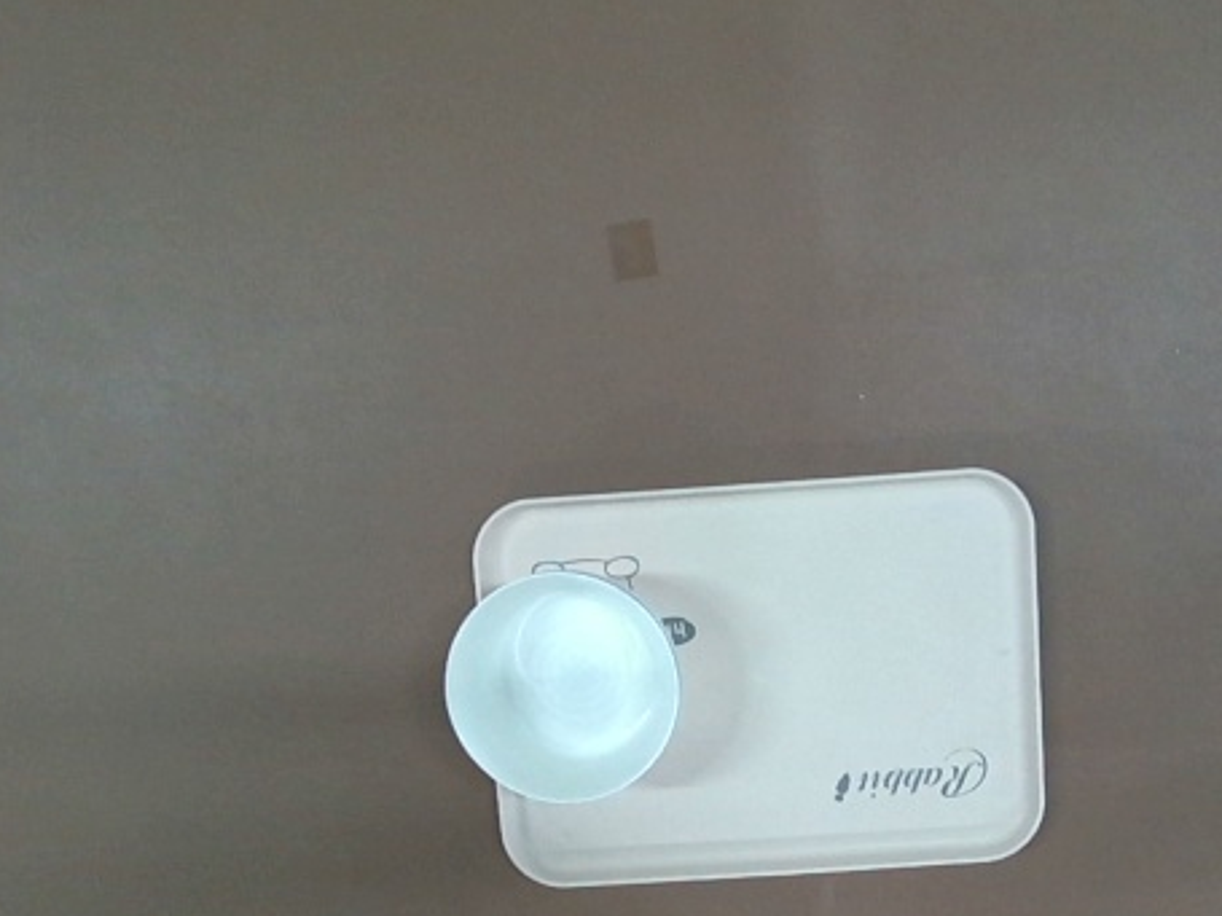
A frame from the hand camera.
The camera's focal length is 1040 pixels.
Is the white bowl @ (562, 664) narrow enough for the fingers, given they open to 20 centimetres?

yes

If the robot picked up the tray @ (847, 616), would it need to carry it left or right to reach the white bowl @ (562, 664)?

left

